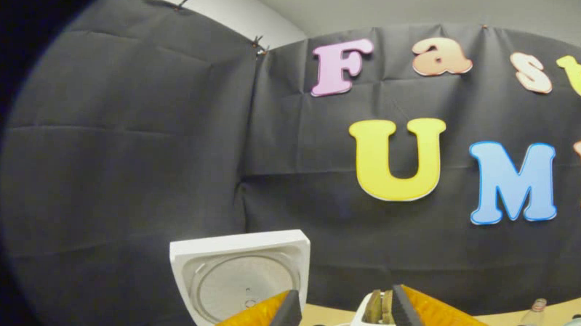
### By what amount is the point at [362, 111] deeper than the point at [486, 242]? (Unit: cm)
Around 33.0 centimetres, I think.

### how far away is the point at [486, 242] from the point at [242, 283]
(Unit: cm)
Straight line: 75.8 centimetres.

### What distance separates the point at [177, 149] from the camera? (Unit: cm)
I'd say 82.3 centimetres.

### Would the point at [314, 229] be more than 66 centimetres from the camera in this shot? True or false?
true

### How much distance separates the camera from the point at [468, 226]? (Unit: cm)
Around 57.0 centimetres.

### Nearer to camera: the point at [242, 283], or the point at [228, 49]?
Going with the point at [242, 283].

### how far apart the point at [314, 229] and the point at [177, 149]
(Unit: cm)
Somewhere around 64.3 centimetres.

